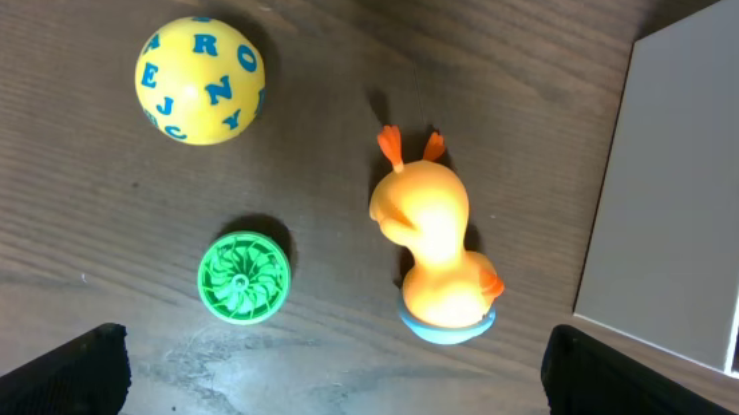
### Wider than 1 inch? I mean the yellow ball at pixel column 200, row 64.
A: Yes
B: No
A

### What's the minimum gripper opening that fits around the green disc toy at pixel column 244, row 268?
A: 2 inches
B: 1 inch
A

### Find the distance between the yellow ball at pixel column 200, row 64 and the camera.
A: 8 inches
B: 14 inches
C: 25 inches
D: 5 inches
A

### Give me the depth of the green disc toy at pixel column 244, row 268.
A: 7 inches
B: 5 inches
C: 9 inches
C

